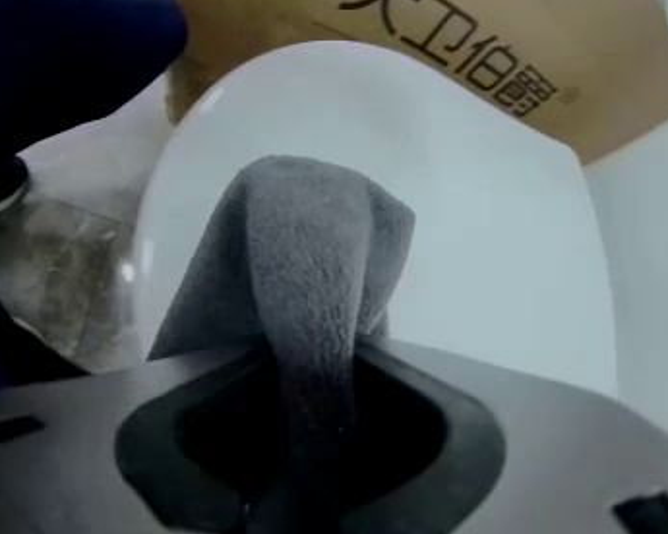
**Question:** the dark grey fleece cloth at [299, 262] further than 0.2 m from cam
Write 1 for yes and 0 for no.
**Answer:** 0

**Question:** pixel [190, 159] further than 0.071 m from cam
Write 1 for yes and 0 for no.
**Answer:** 1

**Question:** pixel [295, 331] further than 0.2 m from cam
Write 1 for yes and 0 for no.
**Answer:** 0

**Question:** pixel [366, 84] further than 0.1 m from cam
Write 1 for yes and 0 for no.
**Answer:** 1

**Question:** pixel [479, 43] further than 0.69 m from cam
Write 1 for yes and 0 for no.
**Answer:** 0

